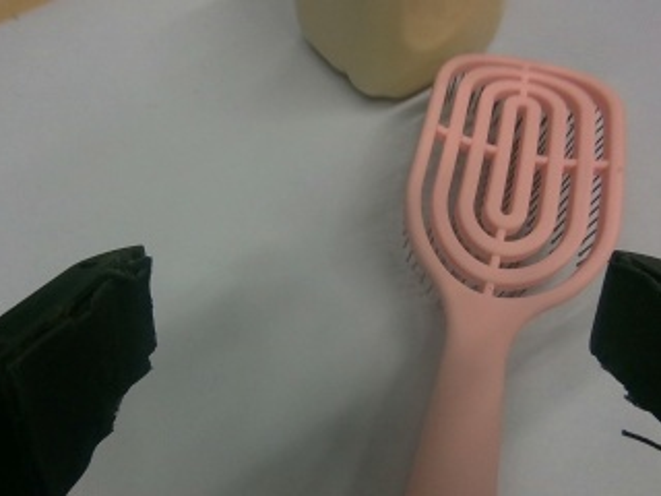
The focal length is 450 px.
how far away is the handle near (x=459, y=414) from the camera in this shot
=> 13.5 centimeters
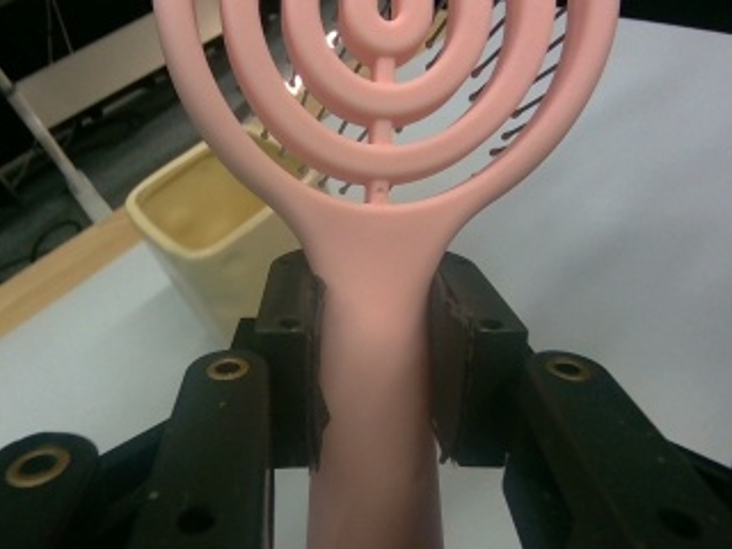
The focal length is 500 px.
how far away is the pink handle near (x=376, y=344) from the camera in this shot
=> 8.1 centimeters
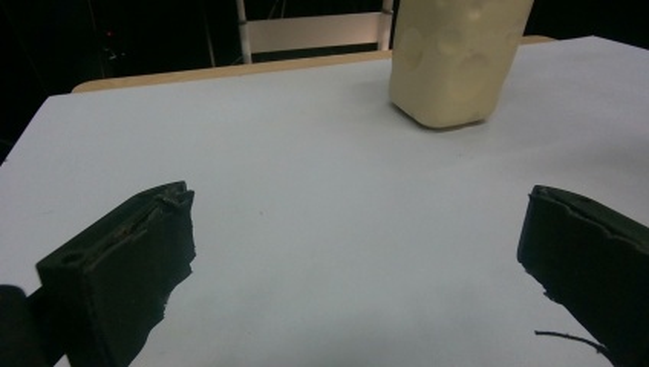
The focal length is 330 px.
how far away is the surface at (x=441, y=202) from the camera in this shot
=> 22.3 centimeters
